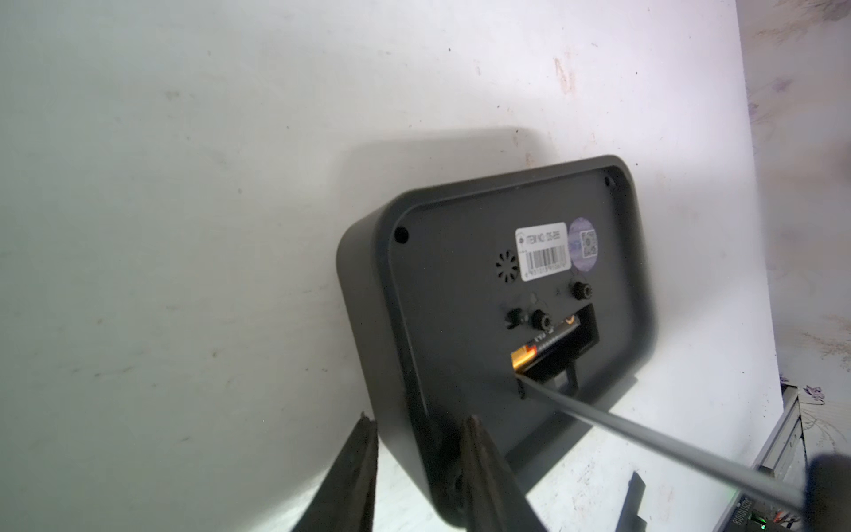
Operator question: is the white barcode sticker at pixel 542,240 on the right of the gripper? yes
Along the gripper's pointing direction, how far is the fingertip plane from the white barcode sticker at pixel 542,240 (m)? 0.055 metres
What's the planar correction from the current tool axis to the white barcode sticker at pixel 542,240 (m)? 0.052 metres right, 0.038 metres up
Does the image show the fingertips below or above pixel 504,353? below
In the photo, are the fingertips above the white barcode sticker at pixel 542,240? no
